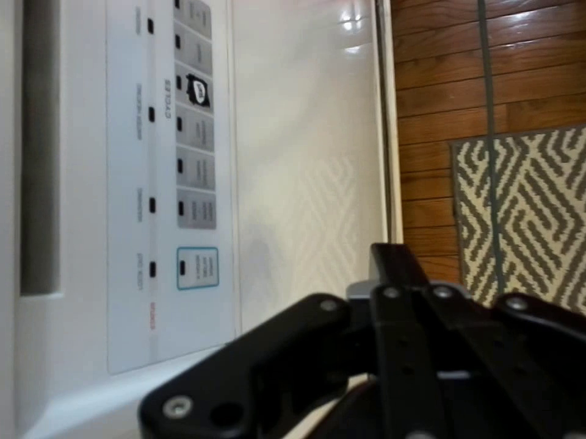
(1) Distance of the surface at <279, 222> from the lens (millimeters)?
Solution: Around 305 millimeters.
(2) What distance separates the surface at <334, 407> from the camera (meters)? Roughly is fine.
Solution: Around 0.09 meters.
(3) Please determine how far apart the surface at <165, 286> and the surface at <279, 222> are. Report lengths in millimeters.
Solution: Around 126 millimeters.
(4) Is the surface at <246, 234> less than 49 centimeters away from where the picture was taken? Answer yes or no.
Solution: Yes.
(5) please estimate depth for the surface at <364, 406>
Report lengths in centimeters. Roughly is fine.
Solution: Around 9 centimeters.
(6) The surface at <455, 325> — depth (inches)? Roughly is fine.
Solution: Around 4 inches.
